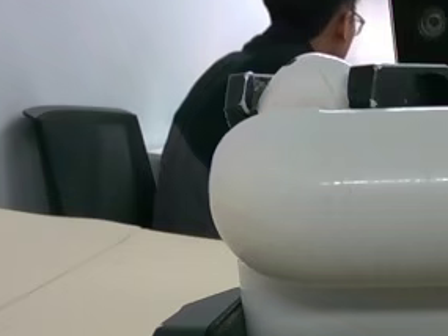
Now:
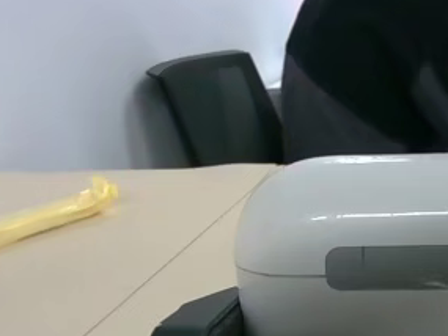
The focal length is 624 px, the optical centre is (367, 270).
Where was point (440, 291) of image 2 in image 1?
moved
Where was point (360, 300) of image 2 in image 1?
moved
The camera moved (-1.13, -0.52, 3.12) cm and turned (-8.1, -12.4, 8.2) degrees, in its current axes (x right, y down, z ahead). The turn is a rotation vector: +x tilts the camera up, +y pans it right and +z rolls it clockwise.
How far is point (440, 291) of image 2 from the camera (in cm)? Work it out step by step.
In image 1: it moved, so can't triangulate
Estimated depth ≈ 8.4 cm
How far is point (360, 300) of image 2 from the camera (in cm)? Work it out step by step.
In image 1: it moved, so can't triangulate
Estimated depth ≈ 8.6 cm
